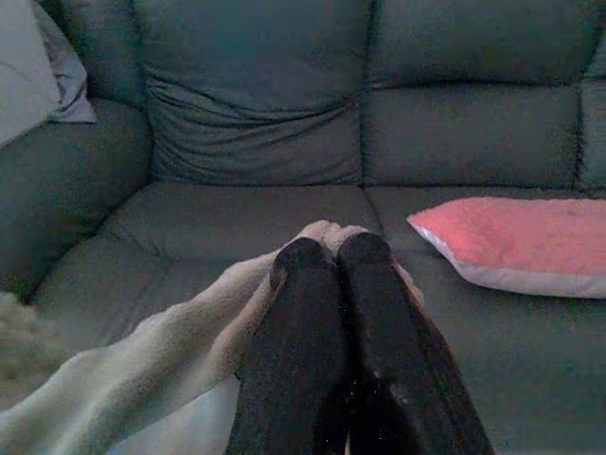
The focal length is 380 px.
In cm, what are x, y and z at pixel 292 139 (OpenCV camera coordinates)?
(-2.4, -19.1, 86.2)

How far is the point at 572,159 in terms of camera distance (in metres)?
0.887

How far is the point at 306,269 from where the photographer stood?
7.5cm

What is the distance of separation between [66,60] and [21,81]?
185 millimetres

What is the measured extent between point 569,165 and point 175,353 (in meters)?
1.045

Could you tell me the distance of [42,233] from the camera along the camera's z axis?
0.561m

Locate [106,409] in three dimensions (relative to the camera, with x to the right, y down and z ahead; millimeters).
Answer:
(-46, 43, 89)

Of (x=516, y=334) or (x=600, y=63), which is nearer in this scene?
(x=516, y=334)

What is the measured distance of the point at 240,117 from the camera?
832 mm

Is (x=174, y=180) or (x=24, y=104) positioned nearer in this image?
(x=24, y=104)

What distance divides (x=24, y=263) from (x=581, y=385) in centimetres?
77.3

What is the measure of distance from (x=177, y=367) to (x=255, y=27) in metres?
0.819

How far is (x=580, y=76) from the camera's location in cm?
87.1

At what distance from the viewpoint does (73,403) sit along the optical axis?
0.095 meters

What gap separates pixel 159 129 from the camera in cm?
87.0

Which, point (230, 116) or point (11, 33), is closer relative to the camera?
point (11, 33)

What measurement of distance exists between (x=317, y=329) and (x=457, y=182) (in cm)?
90.8

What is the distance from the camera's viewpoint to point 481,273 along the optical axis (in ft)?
1.648

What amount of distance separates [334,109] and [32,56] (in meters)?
0.597

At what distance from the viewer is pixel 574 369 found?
19.78 inches

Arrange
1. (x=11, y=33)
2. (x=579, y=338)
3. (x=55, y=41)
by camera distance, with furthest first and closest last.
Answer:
(x=55, y=41)
(x=11, y=33)
(x=579, y=338)

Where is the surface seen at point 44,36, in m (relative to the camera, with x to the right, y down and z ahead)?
(-0.530, -0.386, 0.780)

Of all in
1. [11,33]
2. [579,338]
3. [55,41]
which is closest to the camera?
[579,338]
